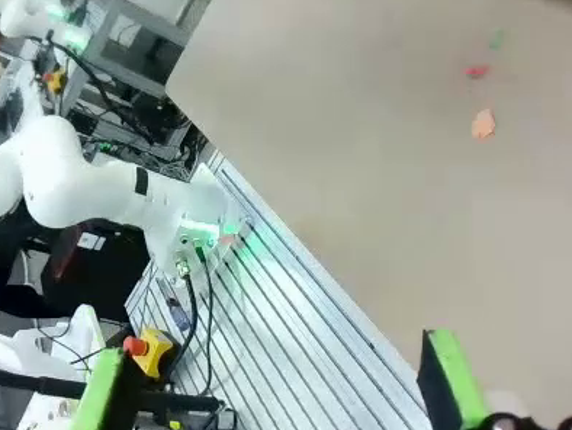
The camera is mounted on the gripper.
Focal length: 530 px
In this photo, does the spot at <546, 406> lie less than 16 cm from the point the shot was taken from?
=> no
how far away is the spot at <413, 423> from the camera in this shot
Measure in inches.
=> 23.8
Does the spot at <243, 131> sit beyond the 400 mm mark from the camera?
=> yes
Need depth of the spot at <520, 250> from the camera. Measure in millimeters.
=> 453
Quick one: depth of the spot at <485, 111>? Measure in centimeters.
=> 51.0
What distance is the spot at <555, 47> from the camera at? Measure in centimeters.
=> 46.1
